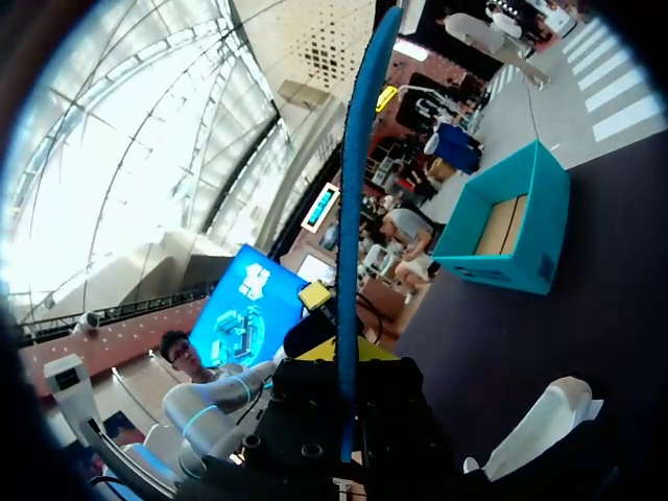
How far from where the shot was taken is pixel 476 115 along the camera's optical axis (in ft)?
11.771

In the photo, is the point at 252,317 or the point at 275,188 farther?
the point at 275,188

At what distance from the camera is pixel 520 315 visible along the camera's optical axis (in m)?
0.340

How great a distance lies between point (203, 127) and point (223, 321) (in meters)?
4.842

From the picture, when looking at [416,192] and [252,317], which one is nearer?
[252,317]

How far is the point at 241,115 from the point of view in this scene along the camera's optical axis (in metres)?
4.443

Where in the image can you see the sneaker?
(538,428)

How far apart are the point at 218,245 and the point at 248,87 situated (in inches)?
179.62

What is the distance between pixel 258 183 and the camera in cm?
589.5

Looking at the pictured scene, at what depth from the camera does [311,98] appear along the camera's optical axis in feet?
16.995

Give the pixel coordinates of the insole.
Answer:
(352, 199)

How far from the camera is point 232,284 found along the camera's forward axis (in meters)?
1.410

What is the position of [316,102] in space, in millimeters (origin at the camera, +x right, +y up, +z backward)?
(-935, 4537, -5281)

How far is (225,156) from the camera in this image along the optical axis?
473.2 cm

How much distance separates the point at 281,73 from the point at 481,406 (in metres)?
6.987

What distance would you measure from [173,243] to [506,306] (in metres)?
5.923

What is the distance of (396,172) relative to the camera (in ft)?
16.692

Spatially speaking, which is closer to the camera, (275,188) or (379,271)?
(379,271)

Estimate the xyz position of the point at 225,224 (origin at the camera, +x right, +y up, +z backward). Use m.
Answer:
(-3.577, 0.934, -5.674)
